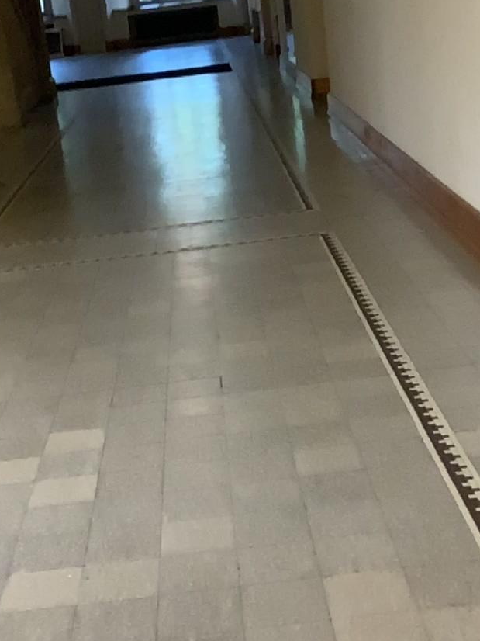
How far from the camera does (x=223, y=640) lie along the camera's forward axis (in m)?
2.83

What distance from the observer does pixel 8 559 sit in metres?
3.32

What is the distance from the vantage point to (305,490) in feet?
11.7

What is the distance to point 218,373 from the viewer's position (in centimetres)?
461

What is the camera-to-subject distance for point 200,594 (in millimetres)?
3042

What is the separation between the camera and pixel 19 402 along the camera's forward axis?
4.49 meters

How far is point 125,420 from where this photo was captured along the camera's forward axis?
167 inches

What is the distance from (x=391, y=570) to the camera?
3.06m
